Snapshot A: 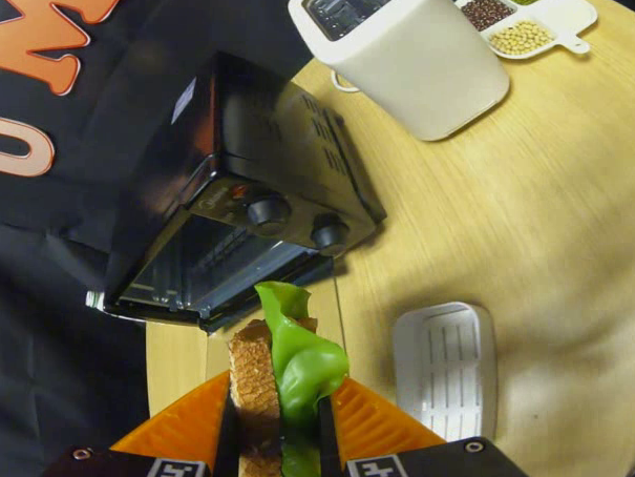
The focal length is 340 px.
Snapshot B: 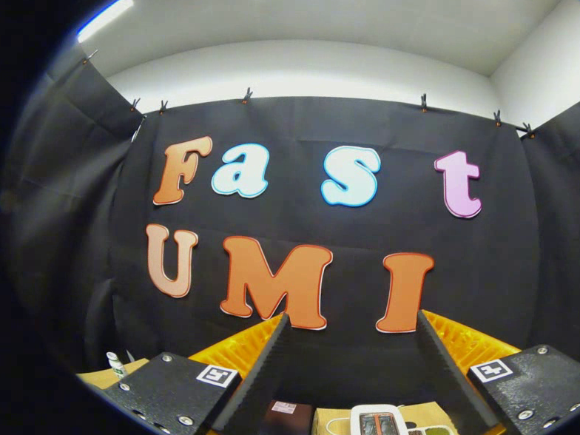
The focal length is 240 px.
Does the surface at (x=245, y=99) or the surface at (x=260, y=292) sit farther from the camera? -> surface at (x=245, y=99)
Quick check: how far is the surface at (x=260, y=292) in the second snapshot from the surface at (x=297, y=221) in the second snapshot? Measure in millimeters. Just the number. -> 274
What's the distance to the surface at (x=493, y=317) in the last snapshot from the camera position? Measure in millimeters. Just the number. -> 501
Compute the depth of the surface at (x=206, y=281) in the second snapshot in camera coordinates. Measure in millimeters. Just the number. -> 763
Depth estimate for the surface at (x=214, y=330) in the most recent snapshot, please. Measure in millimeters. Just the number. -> 717
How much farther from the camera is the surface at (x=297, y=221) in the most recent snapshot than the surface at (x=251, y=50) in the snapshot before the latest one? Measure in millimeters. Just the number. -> 185
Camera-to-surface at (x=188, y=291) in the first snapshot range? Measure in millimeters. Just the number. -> 472
